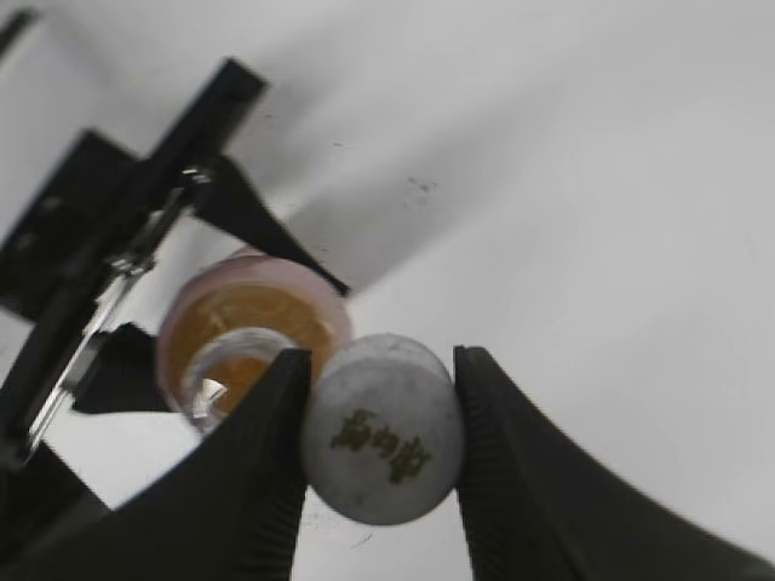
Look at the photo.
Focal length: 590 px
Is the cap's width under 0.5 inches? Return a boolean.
false
